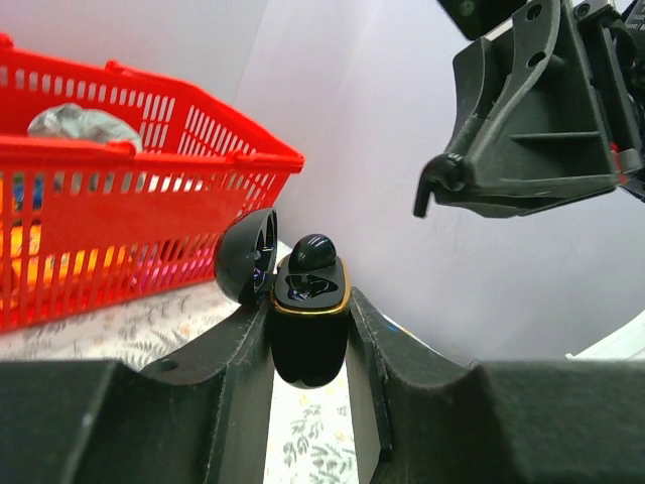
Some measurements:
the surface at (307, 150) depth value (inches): 33.6
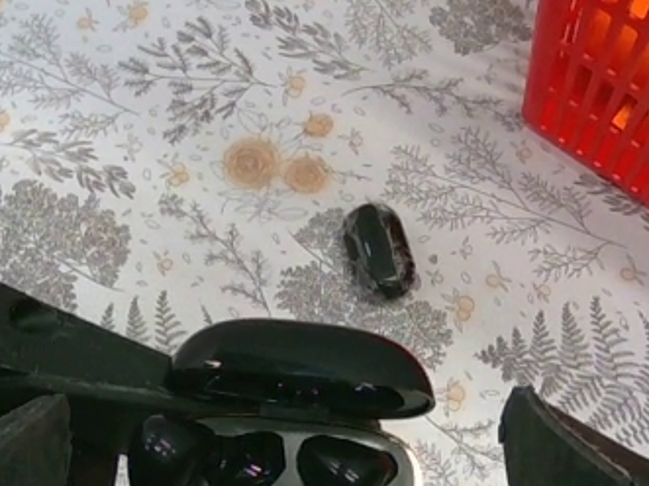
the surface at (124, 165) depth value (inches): 21.8
